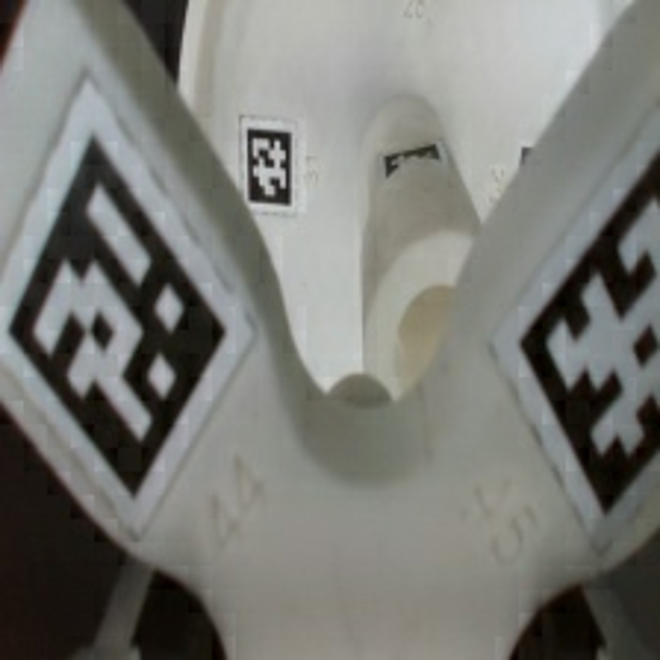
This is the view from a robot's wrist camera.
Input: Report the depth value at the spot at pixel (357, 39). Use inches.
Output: 8.0
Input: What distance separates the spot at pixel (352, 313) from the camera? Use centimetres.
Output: 23.8
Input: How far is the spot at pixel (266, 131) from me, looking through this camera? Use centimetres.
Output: 21.5
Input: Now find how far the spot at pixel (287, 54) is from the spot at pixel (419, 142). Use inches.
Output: 2.5
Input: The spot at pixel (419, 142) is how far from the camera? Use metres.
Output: 0.189
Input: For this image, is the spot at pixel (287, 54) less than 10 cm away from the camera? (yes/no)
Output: No.
